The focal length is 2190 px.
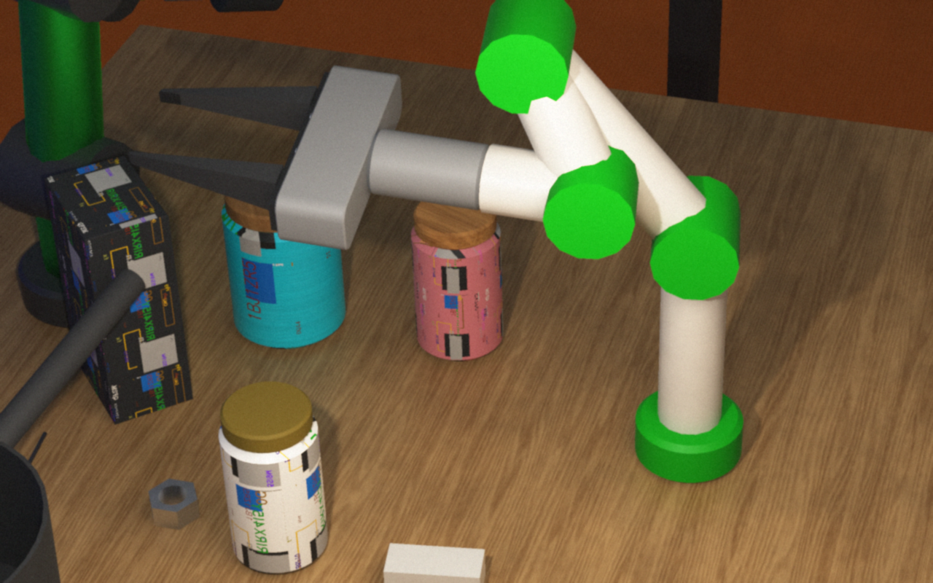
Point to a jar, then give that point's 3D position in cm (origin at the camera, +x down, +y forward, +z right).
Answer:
(272, 476), at (12.2, 144.0, -12.7)

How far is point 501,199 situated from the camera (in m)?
1.412

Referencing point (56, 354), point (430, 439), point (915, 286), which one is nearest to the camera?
point (56, 354)

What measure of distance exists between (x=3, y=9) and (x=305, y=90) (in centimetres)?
251.6

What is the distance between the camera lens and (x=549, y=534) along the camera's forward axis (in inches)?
59.92

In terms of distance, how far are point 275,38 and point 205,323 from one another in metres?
2.072

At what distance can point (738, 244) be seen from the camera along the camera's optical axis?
146.2 centimetres

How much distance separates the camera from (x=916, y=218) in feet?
5.962

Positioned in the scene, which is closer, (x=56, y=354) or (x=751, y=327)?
(x=56, y=354)

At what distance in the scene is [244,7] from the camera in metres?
1.960

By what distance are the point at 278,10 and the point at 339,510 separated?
2.382 m

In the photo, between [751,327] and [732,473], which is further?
[751,327]

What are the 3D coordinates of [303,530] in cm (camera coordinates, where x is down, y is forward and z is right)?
(16.1, 147.7, -11.0)

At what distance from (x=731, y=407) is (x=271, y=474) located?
0.347 metres

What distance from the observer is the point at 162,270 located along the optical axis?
157.8 centimetres

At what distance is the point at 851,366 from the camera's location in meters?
1.662

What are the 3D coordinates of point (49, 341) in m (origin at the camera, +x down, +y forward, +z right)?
(0.039, 1.719, -0.327)

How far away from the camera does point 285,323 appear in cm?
167.9
